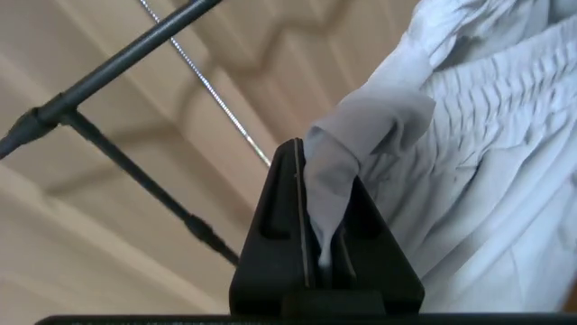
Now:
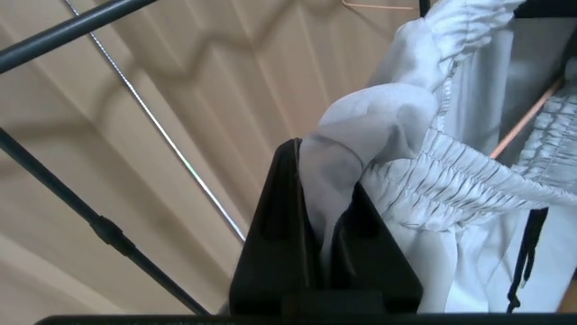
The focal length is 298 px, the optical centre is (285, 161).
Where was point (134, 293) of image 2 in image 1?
[221, 284]
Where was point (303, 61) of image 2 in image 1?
[380, 37]
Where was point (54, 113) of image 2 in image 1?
[143, 118]
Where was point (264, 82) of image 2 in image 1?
[338, 66]
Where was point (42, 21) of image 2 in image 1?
[129, 31]
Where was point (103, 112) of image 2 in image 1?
[184, 113]
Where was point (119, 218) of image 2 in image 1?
[204, 214]
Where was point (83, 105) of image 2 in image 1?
[166, 108]
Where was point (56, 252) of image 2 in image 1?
[153, 246]
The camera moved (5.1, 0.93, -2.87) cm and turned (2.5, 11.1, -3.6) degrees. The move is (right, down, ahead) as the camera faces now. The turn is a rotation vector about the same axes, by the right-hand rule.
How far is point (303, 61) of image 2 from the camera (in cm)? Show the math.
Same point in image 1: (380, 37)
Lens distortion: small
Without the rotation = (380, 37) rotated by (-2.5, -11.1, 3.6) degrees = (325, 61)
Disparity in x = 325 − 303 = 22 px
Pixels from centre = 325 − 285 = 40 px
Depth = (focal length × move right − pixels from centre × move ahead) ÷ disparity = (298 × 5.1 − 40 × (-2.87)) ÷ 22 = (1519.8 − (-114.8)) ÷ 22 = 1634.6 ÷ 22 = 74.3 cm
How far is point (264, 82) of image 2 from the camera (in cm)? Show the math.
Same point in image 1: (338, 66)
Lens distortion: small
Without the rotation = (338, 66) rotated by (-2.5, -11.1, 3.6) degrees = (285, 83)
Disparity in x = 285 − 264 = 21 px
Pixels from centre = 285 − 285 = 0 px
Depth = (focal length × move right − pixels from centre × move ahead) ÷ disparity = (298 × 5.1 − 0 × (-2.87)) ÷ 21 = (1519.8 − 0) ÷ 21 = 1519.8 ÷ 21 = 72.4 cm
